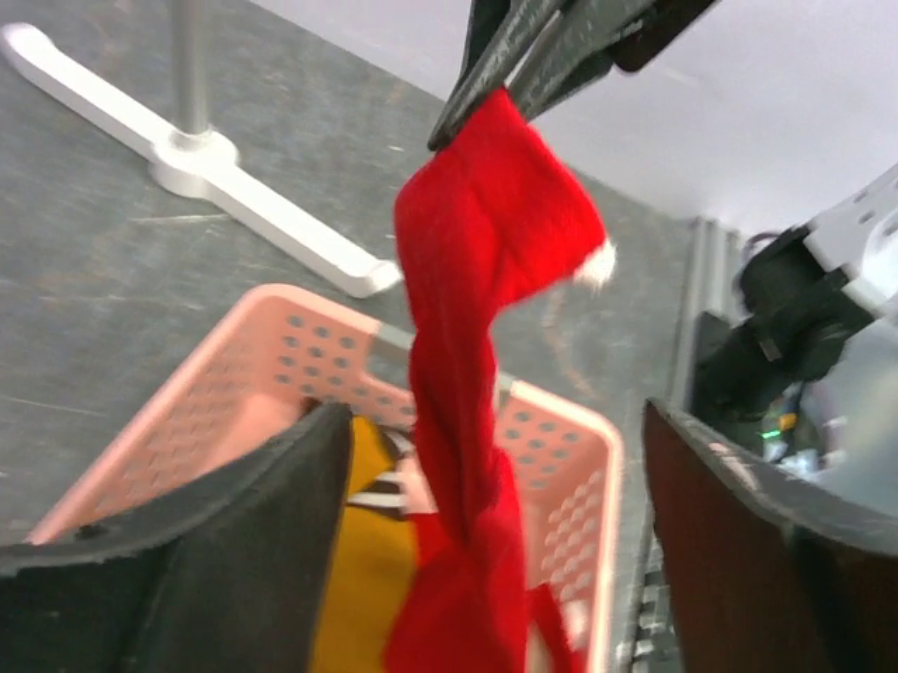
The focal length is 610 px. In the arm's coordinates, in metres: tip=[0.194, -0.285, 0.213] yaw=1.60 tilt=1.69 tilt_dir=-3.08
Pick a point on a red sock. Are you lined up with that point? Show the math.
Red sock: at (500, 230)
Going straight down, the gripper lands at: (382, 641)
Offset right in the picture ≈ -0.010 m (as if seen from straight overhead; perspective puts the point's pixel right of the landing spot)
Offset up in the picture ≈ 0.026 m
Picture right, in the arm's axes = (cos(yaw), sin(yaw)) = (cos(1.60), sin(1.60)) = (-0.029, 1.000)
Picture up, in the arm's axes = (-sin(yaw), cos(yaw)) = (-1.000, -0.029)
Move = offset right · picture right + offset up · picture up = -0.010 · (-0.029, 1.000) + 0.026 · (-1.000, -0.029) = (-0.026, -0.011) m
Goal = tip + move = (0.194, -0.285) + (-0.026, -0.011) = (0.168, -0.296) m
Distance to move = √((-0.026)² + (-0.011)²) = 0.028 m
Lined up (within 0.02 m)? 0.028 ≥ 0.02, so no
